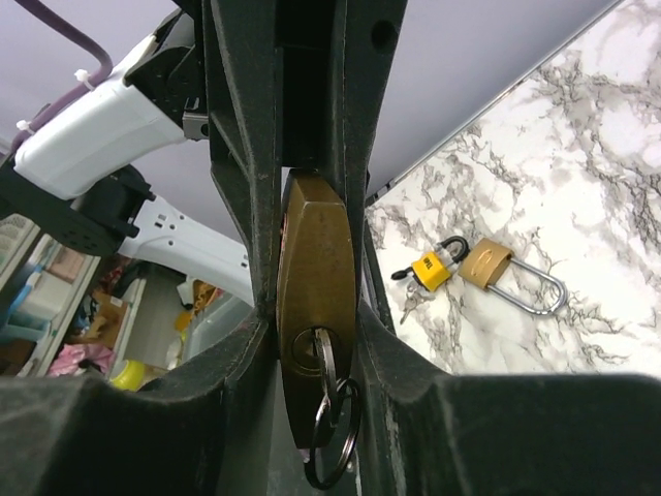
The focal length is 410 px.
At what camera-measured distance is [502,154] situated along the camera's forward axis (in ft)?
1.840

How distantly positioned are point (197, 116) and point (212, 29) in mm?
44

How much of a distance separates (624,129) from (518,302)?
0.229 m

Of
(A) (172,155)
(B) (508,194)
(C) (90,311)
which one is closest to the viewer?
(B) (508,194)

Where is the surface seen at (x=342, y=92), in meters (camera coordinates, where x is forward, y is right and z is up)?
(0.114, 0.003, 0.044)

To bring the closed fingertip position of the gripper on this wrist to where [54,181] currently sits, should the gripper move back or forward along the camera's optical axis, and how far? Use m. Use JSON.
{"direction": "forward", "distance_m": 0.202}

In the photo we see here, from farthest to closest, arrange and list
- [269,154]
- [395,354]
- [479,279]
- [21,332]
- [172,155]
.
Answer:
1. [21,332]
2. [172,155]
3. [479,279]
4. [269,154]
5. [395,354]

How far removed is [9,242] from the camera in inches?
81.63

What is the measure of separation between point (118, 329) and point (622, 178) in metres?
2.345

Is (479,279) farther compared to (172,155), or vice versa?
(172,155)

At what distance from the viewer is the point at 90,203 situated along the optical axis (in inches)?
15.42

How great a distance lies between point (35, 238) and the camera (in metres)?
2.151

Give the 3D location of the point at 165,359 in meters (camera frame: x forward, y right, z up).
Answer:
(2.642, -1.097, -0.712)

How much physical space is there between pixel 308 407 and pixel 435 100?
0.658 m

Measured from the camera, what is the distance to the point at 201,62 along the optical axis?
0.511 feet

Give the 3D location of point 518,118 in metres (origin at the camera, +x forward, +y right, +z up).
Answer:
(0.572, 0.264, 0.187)

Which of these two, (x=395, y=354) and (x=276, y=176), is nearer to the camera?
(x=395, y=354)

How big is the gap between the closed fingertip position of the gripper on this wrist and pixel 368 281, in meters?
0.499

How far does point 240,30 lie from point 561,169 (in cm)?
47.9

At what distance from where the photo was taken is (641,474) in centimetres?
2.9

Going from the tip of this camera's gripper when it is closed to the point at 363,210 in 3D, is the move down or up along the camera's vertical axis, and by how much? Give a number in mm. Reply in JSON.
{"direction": "up", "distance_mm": 31}

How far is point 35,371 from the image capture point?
1.797m

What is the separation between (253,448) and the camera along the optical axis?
0.084 metres

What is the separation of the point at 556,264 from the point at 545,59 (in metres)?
0.346

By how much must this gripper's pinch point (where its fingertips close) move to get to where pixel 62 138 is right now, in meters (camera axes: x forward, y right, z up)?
(0.165, -0.206, 0.107)

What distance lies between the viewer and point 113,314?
2.202 metres

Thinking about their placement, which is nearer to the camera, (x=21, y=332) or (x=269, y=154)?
(x=269, y=154)
